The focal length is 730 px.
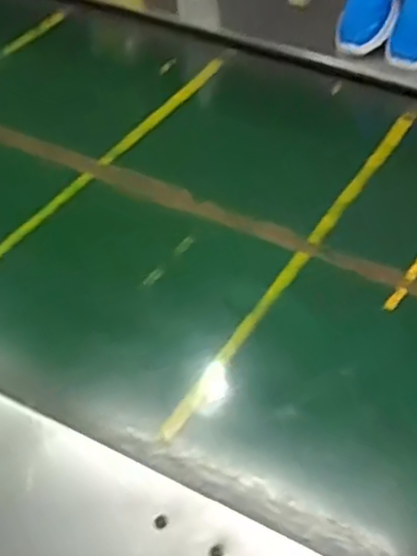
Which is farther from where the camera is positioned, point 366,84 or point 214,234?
point 366,84

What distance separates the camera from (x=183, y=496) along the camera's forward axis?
2.212ft

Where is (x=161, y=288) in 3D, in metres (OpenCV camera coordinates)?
(-0.057, 0.015, 0.919)

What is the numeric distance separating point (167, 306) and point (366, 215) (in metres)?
0.539

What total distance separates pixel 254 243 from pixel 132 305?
17.6cm

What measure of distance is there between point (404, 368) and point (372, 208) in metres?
0.524

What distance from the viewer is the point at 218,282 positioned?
920mm

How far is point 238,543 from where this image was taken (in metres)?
0.637

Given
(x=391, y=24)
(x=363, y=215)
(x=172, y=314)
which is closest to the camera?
(x=172, y=314)

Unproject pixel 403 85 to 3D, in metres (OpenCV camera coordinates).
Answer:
(0.312, -0.304, 1.170)

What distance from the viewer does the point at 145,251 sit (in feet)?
3.096

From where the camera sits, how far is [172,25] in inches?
54.61

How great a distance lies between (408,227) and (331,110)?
0.245 metres

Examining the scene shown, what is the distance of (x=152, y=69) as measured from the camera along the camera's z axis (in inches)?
57.20

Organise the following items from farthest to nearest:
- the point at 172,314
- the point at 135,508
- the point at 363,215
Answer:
the point at 363,215
the point at 172,314
the point at 135,508

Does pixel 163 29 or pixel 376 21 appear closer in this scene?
pixel 376 21

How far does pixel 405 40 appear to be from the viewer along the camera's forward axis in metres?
1.164

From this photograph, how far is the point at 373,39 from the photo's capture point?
1.182 m

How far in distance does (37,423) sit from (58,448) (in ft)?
0.124

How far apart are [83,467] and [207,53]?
880 mm

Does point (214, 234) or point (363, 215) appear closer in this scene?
point (214, 234)

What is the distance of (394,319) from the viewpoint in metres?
0.858

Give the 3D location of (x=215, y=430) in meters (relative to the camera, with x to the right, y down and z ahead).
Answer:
(0.008, 0.162, 0.760)
